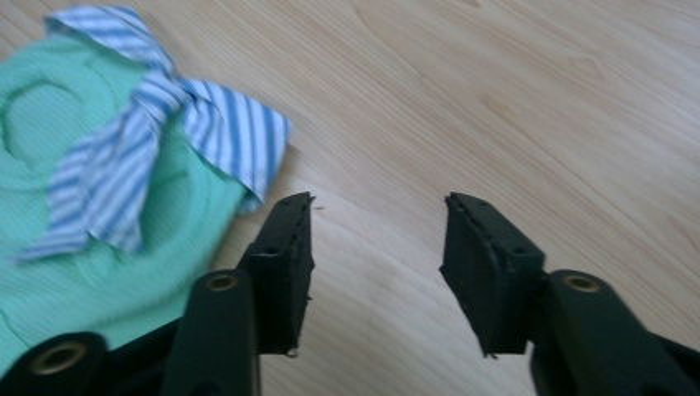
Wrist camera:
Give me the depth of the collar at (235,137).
Measured from the camera, the collar at (235,137) is 6.5 inches away.
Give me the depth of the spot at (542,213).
Measured from the camera, the spot at (542,213) is 7.1 inches away.
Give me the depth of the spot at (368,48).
Measured from the camera, the spot at (368,48) is 8.0 inches away.
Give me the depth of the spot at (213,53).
Measured from the camera, the spot at (213,53) is 7.8 inches away.
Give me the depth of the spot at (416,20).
Measured from the camera, the spot at (416,20) is 8.2 inches away.
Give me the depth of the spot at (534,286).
Measured from the camera, the spot at (534,286) is 2.7 inches away.
